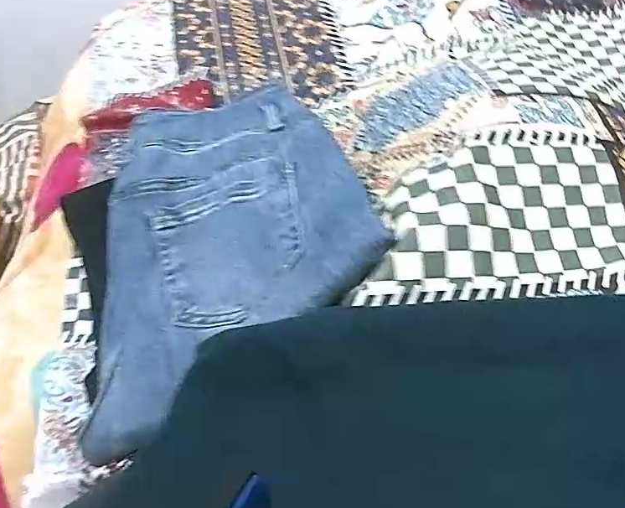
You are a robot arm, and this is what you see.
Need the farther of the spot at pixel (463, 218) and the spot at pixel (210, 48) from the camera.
spot at pixel (210, 48)
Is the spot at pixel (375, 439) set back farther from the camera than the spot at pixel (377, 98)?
No
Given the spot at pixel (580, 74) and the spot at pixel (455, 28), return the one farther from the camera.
spot at pixel (455, 28)
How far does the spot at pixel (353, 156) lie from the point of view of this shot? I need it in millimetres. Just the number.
453
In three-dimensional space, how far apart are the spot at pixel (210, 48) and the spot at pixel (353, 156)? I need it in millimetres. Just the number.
271
